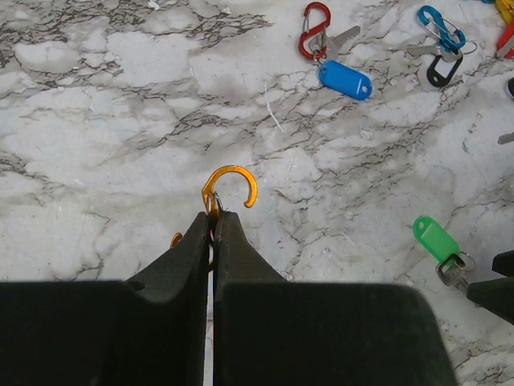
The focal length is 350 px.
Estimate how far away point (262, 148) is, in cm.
26.1
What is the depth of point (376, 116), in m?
0.29
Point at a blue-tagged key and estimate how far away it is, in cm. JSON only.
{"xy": [339, 78], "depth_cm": 27.9}
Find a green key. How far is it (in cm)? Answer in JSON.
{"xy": [430, 234], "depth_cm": 28.1}
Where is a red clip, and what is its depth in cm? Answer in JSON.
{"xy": [307, 33], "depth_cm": 27.8}
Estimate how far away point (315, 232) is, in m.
0.26
